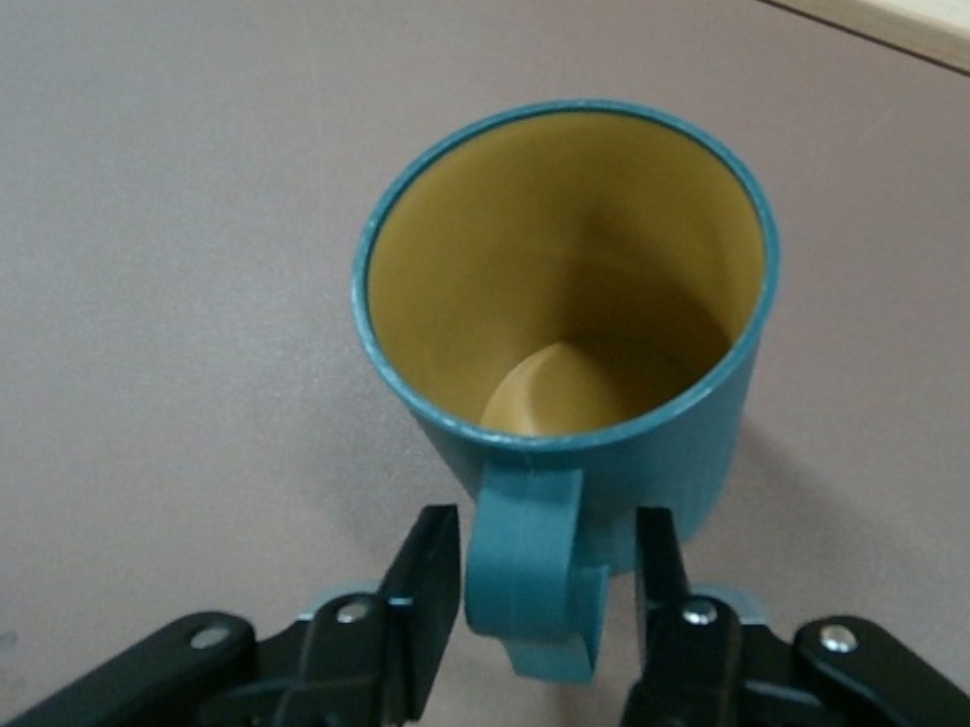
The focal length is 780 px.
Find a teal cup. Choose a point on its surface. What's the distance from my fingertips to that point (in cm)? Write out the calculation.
Where the fingertips would meet: at (544, 580), depth ≈ 16.4 cm
Teal cup: at (567, 268), depth ≈ 22.3 cm
Forward = object depth - fingertip depth = 22.3 - 16.4 = 5.9 cm
Right of the fingertips ≈ 0.3 cm
Down from the fingertips ≈ -6.7 cm
Total distance = √(forward² + right² + down²) = √(5.9² + 0.3² + (-6.7)²) = 8.9 cm
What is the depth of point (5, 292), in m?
0.282
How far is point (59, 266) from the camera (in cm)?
28.8
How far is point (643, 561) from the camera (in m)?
0.139
